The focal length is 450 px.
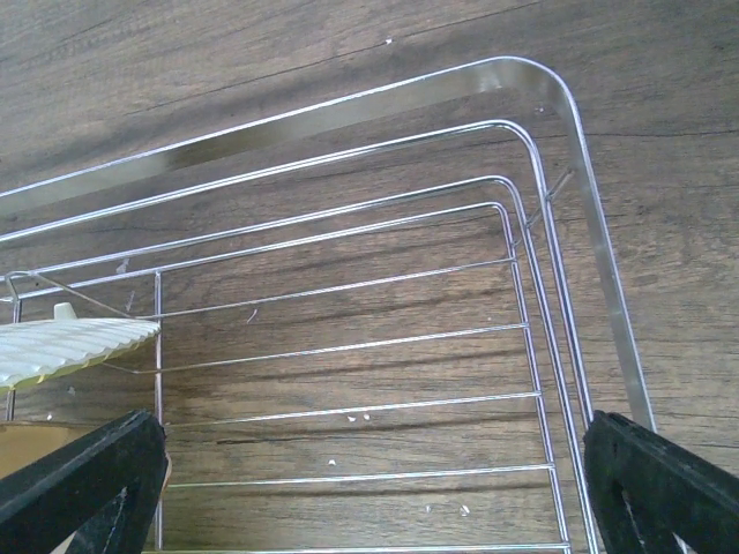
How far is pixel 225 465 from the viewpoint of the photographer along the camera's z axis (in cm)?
25.2

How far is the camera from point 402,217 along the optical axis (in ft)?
0.830

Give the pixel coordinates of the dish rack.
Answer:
[577,151]

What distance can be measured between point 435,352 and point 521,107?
0.142 m

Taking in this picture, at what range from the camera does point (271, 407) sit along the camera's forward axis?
9.91 inches

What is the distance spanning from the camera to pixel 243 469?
0.249m

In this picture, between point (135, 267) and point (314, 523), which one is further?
point (135, 267)

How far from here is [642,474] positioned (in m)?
0.074

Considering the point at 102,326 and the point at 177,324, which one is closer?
the point at 102,326

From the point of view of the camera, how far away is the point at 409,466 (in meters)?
0.225

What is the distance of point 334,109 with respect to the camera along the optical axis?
0.493 ft

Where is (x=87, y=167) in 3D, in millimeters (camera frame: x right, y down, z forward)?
(-206, -80, 328)

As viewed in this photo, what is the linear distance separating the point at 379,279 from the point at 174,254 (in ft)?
0.454

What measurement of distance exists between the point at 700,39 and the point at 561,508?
242 millimetres

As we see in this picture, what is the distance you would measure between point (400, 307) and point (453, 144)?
0.317ft

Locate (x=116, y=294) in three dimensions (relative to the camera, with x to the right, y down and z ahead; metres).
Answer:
(-0.167, 0.012, 0.297)

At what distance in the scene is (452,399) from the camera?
0.740 ft
